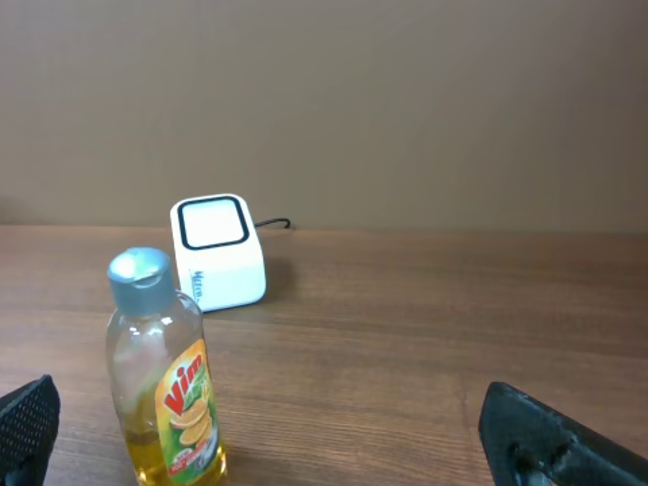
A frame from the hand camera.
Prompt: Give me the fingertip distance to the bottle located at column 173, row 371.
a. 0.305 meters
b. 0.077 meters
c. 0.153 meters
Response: c. 0.153 meters

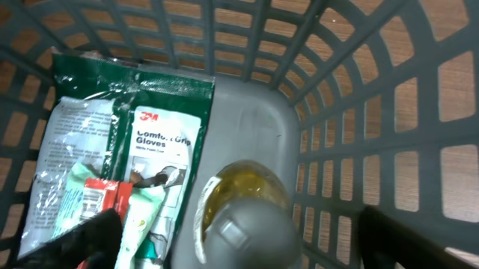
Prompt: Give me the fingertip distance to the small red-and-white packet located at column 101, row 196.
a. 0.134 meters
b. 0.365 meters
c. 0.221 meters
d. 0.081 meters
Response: a. 0.134 meters

